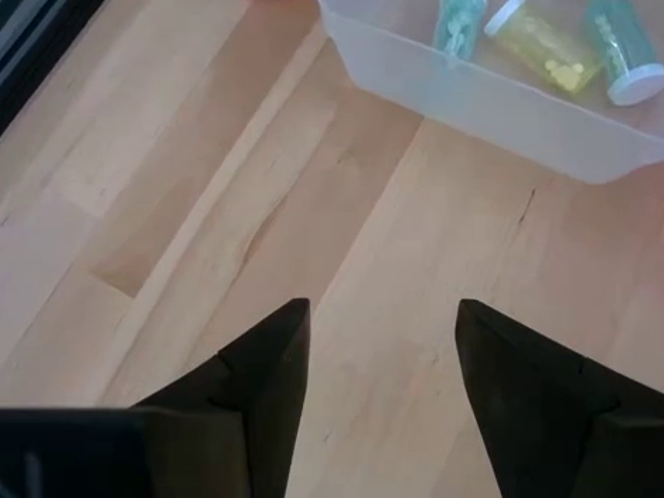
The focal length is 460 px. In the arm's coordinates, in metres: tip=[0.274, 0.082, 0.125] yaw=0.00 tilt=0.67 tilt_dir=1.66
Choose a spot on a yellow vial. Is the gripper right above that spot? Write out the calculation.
Yellow vial: pixel (552, 51)
Going straight down, the gripper lands at: (381, 366)
Error right in the image ~ 0.106 m
Error up in the image ~ 0.177 m
Image right, in the arm's axes = (cos(yaw), sin(yaw)) = (cos(0.00), sin(0.00)) = (1.000, 0.000)
Image up, in the arm's axes = (-sin(yaw), cos(yaw)) = (0.000, 1.000)
Move = error right * image right + error up * image up = 0.106 * (1.000, 0.000) + 0.177 * (0.000, 1.000) = (0.106, 0.177) m
Goal = tip + move = (0.274, 0.082) + (0.106, 0.177) = (0.380, 0.259) m
Length of the move = sqrt(0.106**2 + 0.177**2) = 0.206 m
Lined up (within 0.02 m)? 0.206 >= 0.02, so no
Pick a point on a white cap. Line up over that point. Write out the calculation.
White cap: pixel (643, 81)
Going straight down, the gripper lands at: (381, 366)
Error right in the image ~ 0.141 m
Error up in the image ~ 0.141 m
Image right, in the arm's axes = (cos(yaw), sin(yaw)) = (cos(0.00), sin(0.00)) = (1.000, 0.000)
Image up, in the arm's axes = (-sin(yaw), cos(yaw)) = (0.000, 1.000)
Move = error right * image right + error up * image up = 0.141 * (1.000, 0.000) + 0.141 * (0.000, 1.000) = (0.141, 0.141) m
Goal = tip + move = (0.274, 0.082) + (0.141, 0.141) = (0.415, 0.223) m
Length of the move = sqrt(0.141**2 + 0.141**2) = 0.199 m
Lined up before moving (within 0.02 m)? 0.199 >= 0.02, so no
